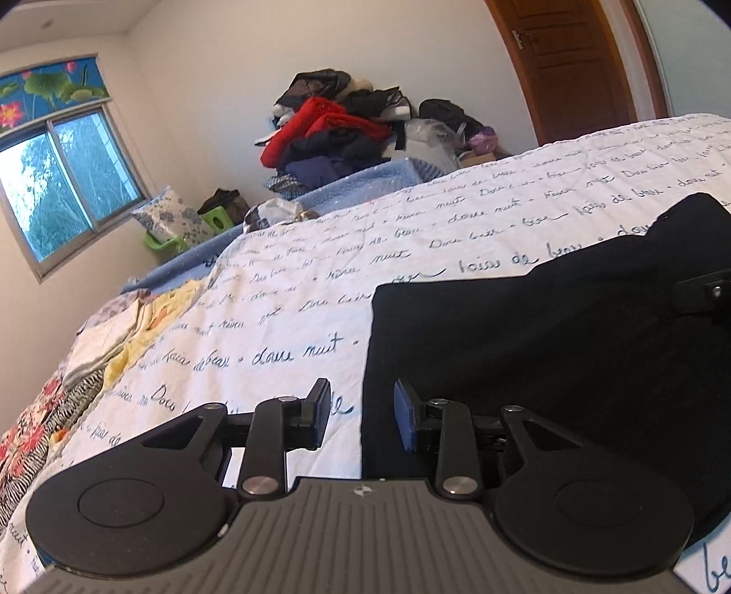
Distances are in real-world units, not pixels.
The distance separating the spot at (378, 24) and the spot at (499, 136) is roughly 3.7 feet.
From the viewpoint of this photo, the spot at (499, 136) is 6.5 feet away.
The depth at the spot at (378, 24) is 5.5 feet.
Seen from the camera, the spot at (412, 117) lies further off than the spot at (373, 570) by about 6.0 feet.
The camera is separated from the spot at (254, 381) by 0.9 feet.
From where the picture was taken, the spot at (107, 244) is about 5.9 feet away.
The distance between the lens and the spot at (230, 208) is 8.0 feet.
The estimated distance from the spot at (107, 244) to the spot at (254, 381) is 7.4 feet.
